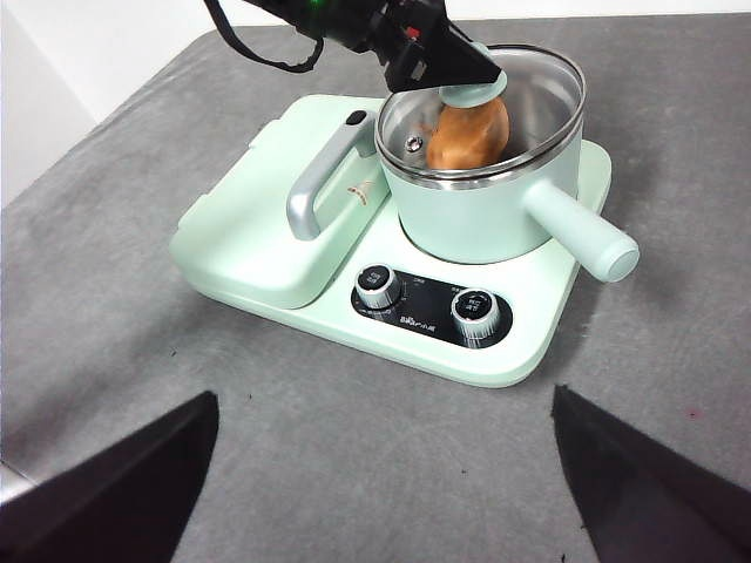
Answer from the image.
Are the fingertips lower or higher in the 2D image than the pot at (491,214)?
The fingertips are lower in the 2D image.
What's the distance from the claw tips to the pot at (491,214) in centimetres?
About 27.8 centimetres straight-line.
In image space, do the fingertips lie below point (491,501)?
No.
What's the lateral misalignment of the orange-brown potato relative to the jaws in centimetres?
That's 6.6 centimetres to the right.
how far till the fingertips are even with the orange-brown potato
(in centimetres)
The orange-brown potato: 31.6 centimetres.
